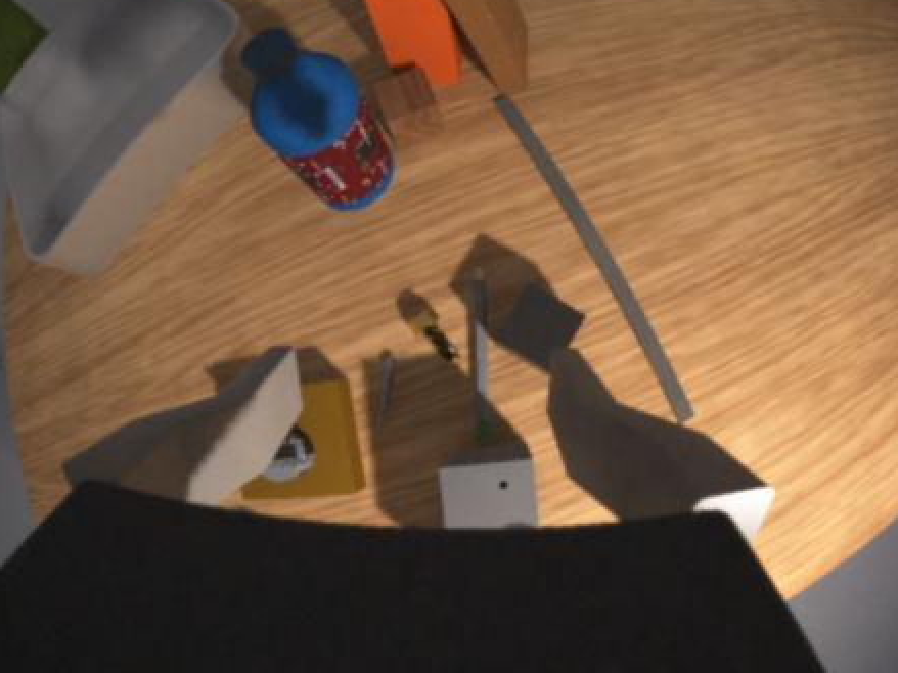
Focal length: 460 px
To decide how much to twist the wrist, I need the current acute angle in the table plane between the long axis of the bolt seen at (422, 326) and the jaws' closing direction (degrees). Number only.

51

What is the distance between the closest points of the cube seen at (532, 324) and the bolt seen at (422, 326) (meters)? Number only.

0.024

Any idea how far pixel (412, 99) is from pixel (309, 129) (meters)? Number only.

0.108

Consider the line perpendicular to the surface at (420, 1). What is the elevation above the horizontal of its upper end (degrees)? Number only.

0

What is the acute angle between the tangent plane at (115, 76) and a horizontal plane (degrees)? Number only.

0

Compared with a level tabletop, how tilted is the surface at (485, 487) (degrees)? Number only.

0

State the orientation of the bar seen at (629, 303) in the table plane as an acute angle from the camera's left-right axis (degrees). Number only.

63

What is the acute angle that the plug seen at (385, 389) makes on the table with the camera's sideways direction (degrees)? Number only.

79

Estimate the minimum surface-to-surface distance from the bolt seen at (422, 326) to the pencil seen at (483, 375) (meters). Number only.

0.009

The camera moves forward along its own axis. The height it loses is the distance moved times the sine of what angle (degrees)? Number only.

81

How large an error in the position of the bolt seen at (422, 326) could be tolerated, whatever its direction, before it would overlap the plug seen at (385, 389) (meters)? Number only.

0.022

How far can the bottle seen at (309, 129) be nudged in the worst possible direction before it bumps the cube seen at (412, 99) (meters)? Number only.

0.007

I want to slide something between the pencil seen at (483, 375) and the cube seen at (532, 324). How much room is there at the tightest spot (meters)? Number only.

0.005

